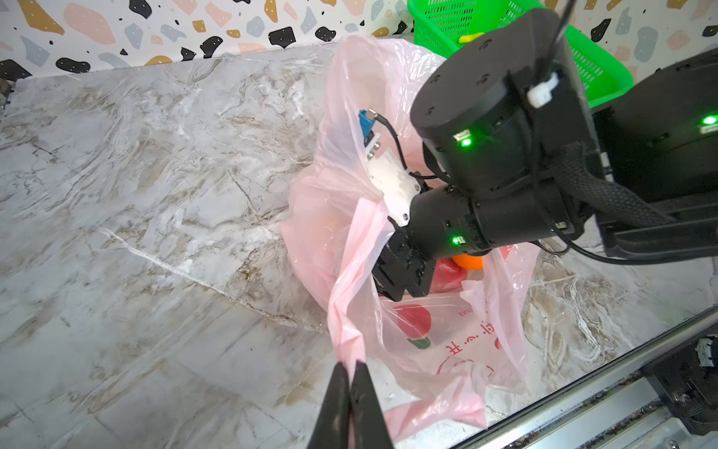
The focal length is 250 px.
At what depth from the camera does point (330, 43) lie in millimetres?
601

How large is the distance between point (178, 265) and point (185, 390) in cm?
14.1

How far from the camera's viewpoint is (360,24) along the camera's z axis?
1.958ft

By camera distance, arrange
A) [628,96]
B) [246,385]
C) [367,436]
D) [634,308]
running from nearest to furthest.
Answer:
1. [367,436]
2. [628,96]
3. [246,385]
4. [634,308]

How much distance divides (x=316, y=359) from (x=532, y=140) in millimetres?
278

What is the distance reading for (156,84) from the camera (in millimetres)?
470

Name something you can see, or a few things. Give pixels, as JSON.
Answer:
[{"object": "twisted pink handle strip", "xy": [350, 311]}]

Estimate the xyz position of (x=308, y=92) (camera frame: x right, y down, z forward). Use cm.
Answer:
(-9.0, -26.4, 49.1)

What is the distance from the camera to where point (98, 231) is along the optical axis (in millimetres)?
339

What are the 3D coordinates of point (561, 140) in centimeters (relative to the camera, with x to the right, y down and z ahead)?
(9.7, -4.2, 11.7)

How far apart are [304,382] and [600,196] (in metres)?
0.291

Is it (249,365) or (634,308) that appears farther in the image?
(634,308)

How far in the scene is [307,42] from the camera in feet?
1.925

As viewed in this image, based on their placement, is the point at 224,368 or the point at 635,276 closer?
the point at 224,368

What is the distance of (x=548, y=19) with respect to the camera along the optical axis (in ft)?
0.346

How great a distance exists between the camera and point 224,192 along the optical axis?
380 millimetres

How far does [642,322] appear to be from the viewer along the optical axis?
33.8 cm

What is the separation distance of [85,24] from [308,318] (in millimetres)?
617
